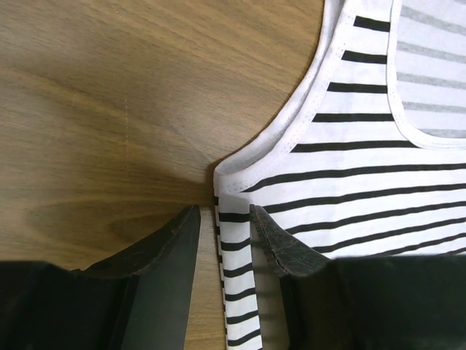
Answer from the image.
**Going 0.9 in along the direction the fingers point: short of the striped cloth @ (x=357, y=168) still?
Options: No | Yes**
Yes

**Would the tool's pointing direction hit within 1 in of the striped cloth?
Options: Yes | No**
No

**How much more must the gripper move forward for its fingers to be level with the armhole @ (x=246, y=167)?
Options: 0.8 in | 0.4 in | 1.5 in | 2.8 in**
0.8 in

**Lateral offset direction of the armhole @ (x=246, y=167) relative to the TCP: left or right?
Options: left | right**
right

